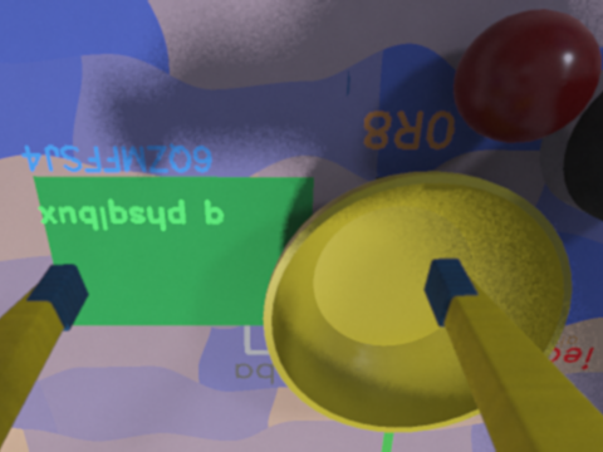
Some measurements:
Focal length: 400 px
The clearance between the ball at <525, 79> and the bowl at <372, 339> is 1.5 centimetres.
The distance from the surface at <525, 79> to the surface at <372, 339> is 12.8 centimetres.
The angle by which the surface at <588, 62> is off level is 27°.
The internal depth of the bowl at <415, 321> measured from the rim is 3.1 centimetres.
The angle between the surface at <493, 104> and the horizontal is 51°.
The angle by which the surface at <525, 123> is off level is 40°.
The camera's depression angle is 68°.
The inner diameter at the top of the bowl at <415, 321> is 11.1 centimetres.
